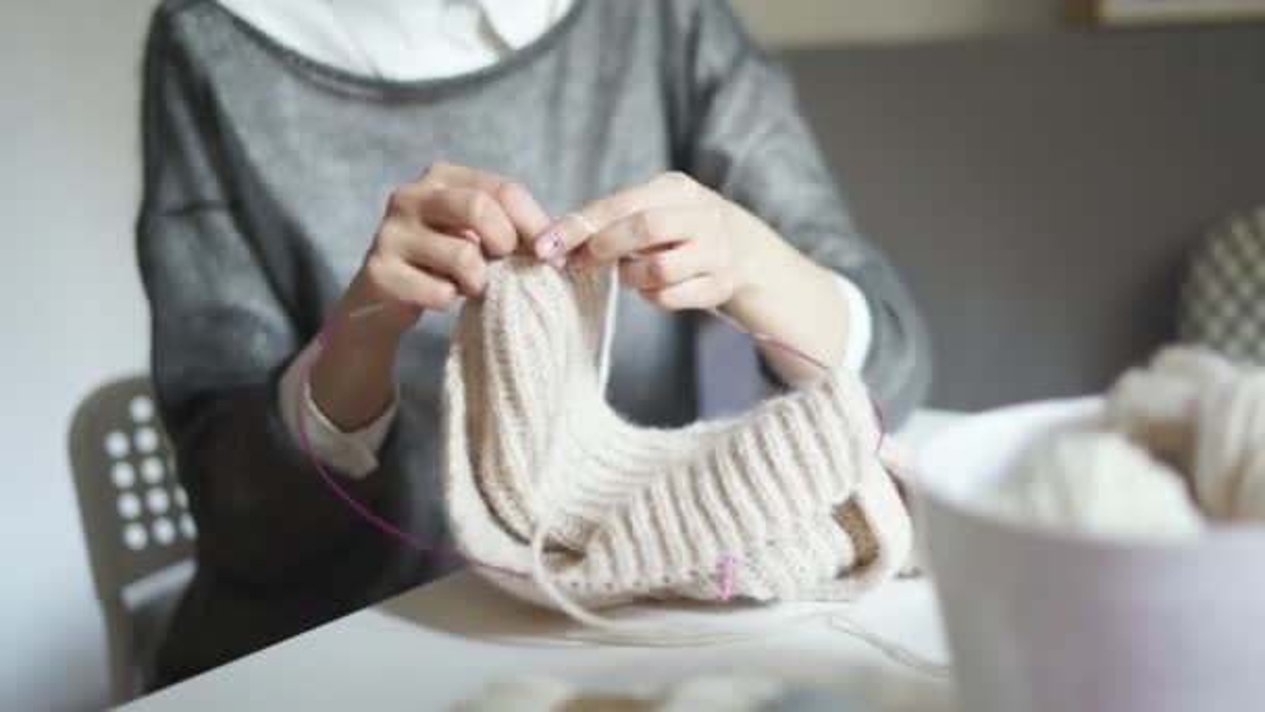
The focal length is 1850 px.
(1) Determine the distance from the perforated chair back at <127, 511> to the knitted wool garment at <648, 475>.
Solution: 56.1 centimetres.
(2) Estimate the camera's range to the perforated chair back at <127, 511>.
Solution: 140.5 centimetres.
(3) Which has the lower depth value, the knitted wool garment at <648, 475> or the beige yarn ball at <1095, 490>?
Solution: The beige yarn ball.
